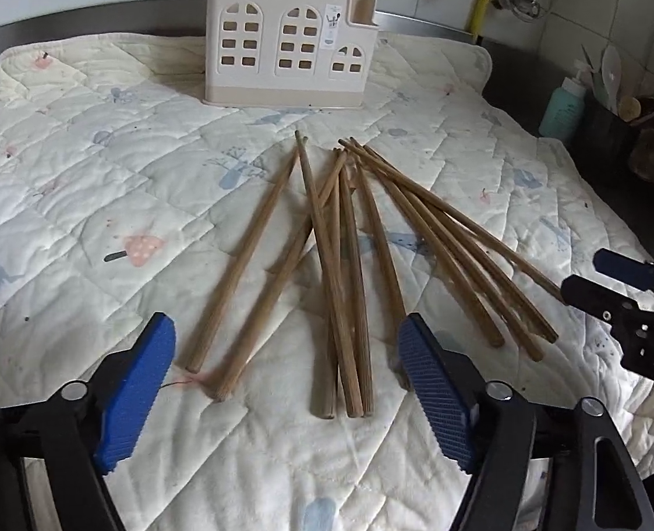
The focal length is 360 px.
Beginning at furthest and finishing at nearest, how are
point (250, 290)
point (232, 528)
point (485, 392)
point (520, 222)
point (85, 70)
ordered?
1. point (85, 70)
2. point (520, 222)
3. point (250, 290)
4. point (232, 528)
5. point (485, 392)

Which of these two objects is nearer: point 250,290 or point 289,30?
point 250,290

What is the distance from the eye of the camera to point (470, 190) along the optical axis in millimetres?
315

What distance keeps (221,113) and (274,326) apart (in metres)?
0.257

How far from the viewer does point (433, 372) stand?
92 mm

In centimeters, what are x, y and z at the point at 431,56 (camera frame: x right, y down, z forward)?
(17.6, -32.3, 48.2)

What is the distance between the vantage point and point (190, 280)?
0.190 metres

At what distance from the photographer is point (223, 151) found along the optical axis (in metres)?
0.286

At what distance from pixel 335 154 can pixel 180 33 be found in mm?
276

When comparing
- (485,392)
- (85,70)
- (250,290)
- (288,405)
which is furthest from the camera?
(85,70)

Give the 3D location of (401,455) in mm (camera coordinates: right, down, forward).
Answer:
(36, 88, 147)

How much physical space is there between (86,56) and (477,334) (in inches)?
20.00

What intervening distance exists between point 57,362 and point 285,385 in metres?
0.114

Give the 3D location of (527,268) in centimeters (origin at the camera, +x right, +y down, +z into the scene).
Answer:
(15.6, 0.6, 24.8)

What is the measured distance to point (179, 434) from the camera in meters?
0.134

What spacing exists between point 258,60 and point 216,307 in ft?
0.904

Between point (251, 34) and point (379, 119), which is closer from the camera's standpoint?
point (251, 34)

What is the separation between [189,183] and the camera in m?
0.248

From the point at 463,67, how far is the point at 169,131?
488 mm

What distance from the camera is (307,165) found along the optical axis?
28.5 centimetres

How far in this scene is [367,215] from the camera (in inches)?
10.17

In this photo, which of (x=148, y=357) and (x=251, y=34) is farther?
(x=251, y=34)

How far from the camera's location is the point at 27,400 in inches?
4.63
